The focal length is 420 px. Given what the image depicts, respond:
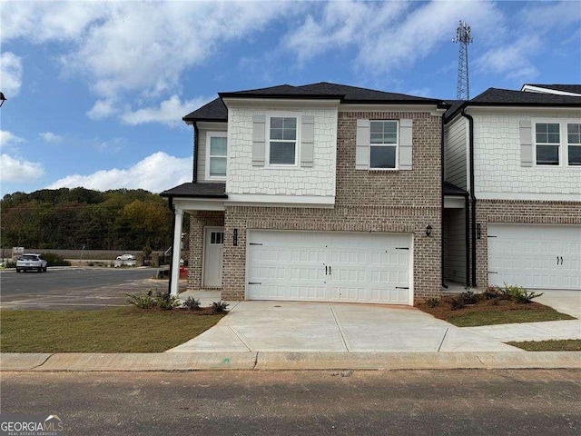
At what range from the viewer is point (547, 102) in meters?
13.5

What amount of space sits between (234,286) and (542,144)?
428 inches

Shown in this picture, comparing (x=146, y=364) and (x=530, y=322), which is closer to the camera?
(x=146, y=364)

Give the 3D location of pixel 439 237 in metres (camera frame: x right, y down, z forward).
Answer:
(4.46, 0.58, 12.61)

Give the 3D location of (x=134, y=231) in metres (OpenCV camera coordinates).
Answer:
(-29.40, 2.49, 79.81)

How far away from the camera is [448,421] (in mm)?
4555

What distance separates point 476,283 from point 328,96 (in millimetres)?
7585

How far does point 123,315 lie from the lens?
10.3m

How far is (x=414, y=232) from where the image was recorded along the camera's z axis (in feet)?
41.6

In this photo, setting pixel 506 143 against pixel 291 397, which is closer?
pixel 291 397

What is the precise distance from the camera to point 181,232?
13500 mm

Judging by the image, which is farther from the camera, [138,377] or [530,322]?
[530,322]

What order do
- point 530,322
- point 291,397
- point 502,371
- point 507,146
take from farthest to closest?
point 507,146
point 530,322
point 502,371
point 291,397

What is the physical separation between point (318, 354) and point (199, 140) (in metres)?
10.3

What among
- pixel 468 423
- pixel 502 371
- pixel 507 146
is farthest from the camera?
pixel 507 146

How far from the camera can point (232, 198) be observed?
42.2 ft

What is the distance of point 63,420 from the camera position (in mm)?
4633

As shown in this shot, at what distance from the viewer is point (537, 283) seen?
44.5ft

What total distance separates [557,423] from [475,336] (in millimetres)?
3916

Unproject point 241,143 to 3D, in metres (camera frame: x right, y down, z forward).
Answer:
(-1.48, -2.29, 12.91)

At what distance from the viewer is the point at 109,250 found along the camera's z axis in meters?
78.4

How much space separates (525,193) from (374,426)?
38.6 feet

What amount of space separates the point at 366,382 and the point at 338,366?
0.84m
